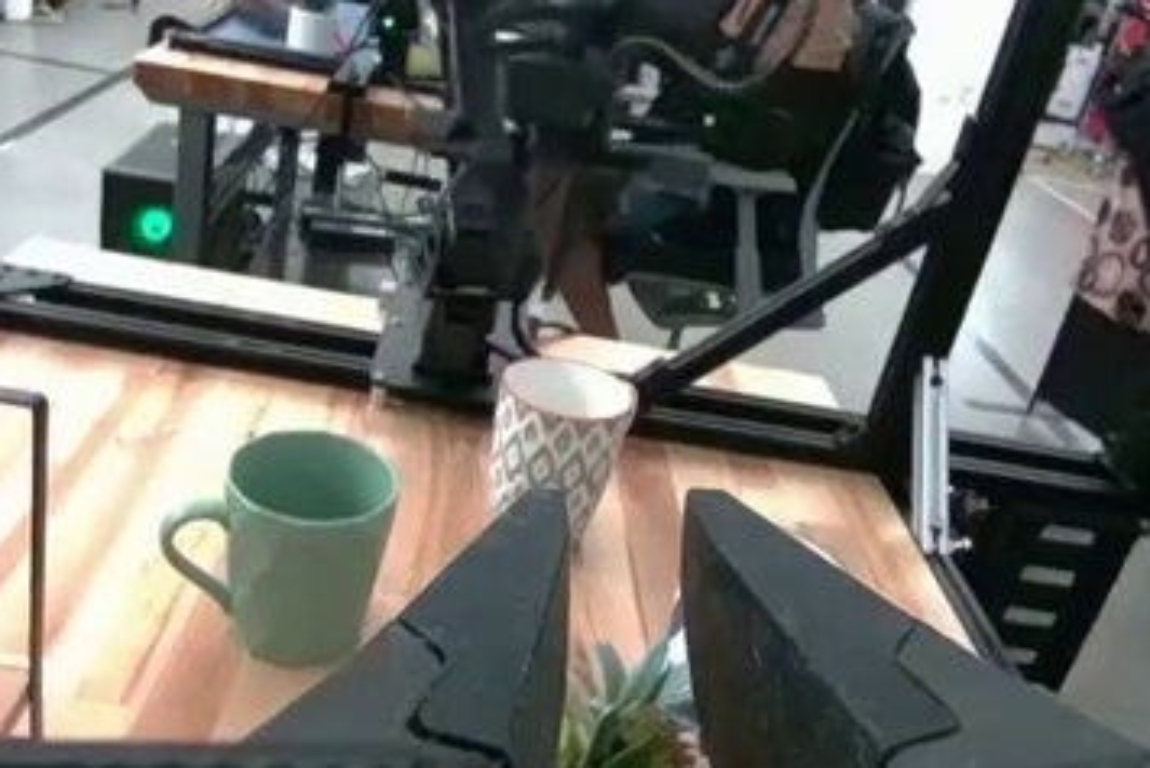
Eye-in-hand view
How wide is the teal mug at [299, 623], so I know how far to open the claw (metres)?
around 0.111 metres
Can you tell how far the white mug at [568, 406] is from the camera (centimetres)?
around 65.0 centimetres
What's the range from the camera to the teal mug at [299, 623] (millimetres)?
around 534 millimetres
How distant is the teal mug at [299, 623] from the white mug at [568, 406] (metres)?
around 0.210 metres
